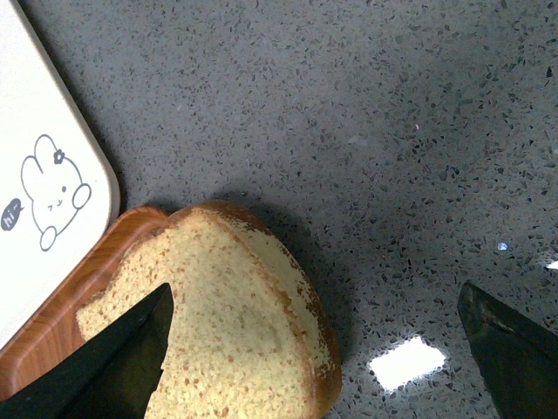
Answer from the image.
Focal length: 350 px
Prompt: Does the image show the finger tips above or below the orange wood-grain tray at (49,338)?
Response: Above

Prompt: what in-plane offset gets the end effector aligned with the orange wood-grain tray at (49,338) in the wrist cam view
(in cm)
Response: Left by 17.2cm / down by 13.0cm

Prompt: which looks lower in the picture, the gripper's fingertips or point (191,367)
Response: Point (191,367)

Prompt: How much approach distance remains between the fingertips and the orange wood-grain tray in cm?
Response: 9.1cm

